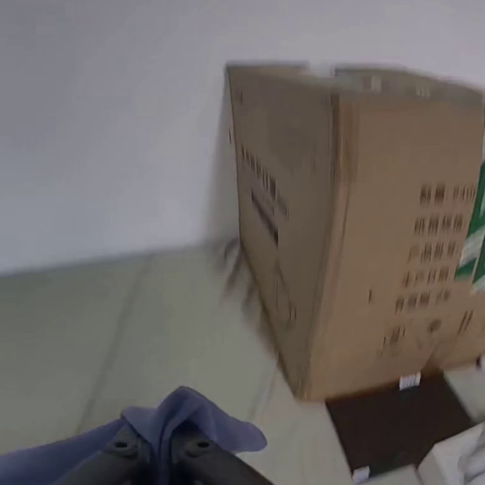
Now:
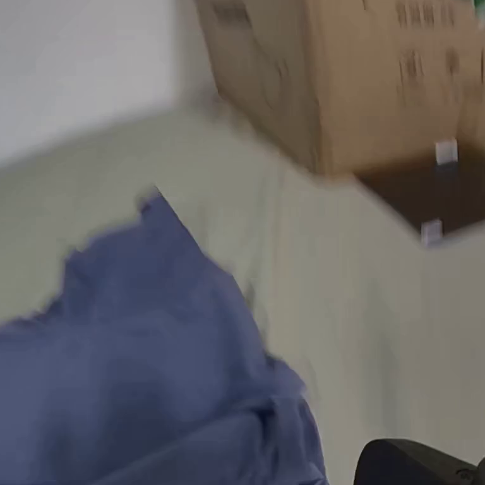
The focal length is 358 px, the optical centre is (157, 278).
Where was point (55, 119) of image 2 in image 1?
[91, 241]
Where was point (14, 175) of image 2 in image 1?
[50, 297]
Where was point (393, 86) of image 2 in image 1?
[374, 350]
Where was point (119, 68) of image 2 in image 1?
[155, 207]
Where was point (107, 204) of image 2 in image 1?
[132, 382]
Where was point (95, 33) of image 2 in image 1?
[139, 173]
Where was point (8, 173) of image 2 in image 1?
[44, 291]
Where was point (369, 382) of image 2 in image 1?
out of view
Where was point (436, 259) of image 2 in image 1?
out of view
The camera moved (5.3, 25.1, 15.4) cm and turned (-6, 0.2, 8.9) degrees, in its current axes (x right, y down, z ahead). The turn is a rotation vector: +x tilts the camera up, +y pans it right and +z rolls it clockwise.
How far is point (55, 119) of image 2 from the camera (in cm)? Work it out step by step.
In image 1: (91, 241)
Lens distortion: too large to triangulate
Depth by eye ~ 91.2 cm
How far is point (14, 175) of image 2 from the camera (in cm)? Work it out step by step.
In image 1: (50, 297)
Lens distortion: too large to triangulate
Depth by eye ~ 81.2 cm
